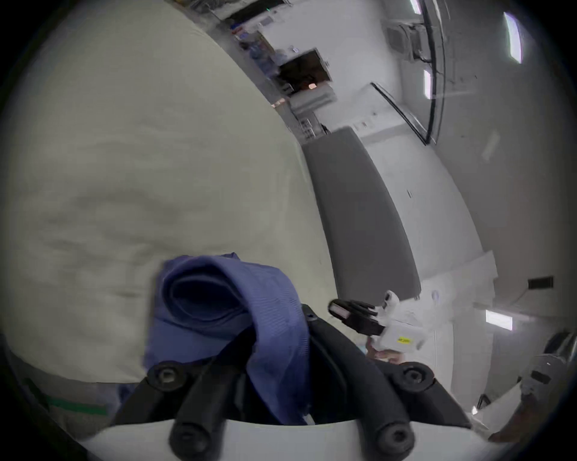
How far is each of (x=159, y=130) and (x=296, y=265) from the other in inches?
23.75

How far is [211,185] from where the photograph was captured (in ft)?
1.21

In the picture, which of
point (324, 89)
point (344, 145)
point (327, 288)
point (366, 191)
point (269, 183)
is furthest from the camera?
point (324, 89)

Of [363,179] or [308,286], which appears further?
[363,179]

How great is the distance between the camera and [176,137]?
0.29 meters

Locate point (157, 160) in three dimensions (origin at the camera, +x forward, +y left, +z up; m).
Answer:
(0.245, 0.249, 0.135)

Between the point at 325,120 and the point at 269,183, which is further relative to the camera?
the point at 325,120

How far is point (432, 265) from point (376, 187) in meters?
6.97

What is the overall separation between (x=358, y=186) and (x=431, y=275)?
7050 mm

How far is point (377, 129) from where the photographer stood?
6.36 meters

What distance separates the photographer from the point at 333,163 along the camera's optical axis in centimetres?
125.1

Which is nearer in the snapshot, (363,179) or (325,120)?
(363,179)

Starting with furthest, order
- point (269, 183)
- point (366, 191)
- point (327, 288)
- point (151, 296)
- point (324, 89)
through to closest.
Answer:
point (324, 89) > point (366, 191) > point (327, 288) > point (269, 183) > point (151, 296)

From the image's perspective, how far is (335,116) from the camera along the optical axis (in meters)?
6.83

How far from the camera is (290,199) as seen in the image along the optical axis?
0.80 metres

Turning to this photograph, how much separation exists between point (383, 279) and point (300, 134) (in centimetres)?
562.5

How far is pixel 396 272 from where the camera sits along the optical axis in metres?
0.83

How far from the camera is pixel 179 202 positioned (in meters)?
0.28

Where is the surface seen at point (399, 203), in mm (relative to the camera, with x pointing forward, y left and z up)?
(6220, -4686, 1163)

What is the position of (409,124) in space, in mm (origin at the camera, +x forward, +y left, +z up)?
(4061, -4037, 3585)

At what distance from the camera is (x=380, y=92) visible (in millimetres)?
4731

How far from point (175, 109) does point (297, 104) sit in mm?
6940

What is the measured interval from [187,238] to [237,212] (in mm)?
174
